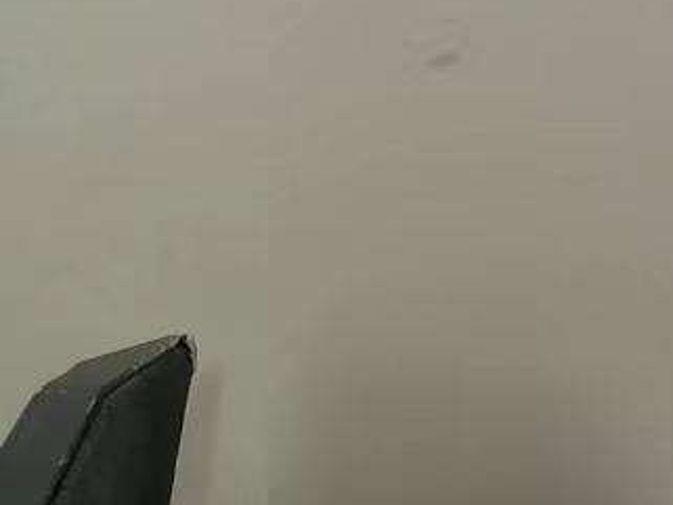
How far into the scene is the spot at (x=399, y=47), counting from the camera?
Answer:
15.9 cm
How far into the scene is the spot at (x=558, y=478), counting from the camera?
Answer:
10.6 cm
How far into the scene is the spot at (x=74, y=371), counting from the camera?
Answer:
8.7 cm
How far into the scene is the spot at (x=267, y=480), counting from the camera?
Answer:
10.8 cm
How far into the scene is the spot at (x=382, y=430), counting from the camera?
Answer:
11.2 cm
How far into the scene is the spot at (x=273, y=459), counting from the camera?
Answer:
11.0 cm
